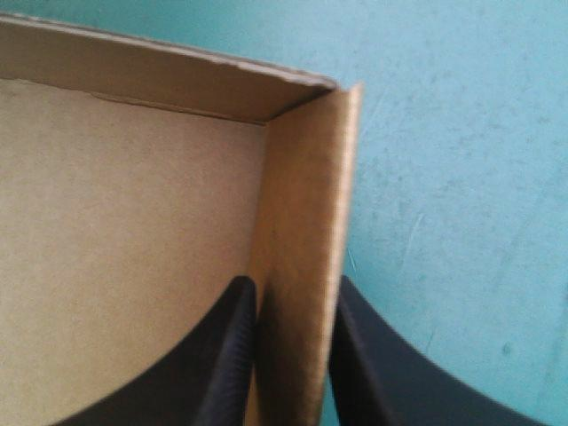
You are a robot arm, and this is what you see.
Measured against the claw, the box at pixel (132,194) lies left.
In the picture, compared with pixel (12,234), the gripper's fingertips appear lower.
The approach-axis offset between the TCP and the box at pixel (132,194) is 0.059 metres.
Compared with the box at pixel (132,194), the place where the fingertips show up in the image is lower.
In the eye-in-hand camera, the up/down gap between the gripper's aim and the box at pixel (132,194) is 0.011 metres up.
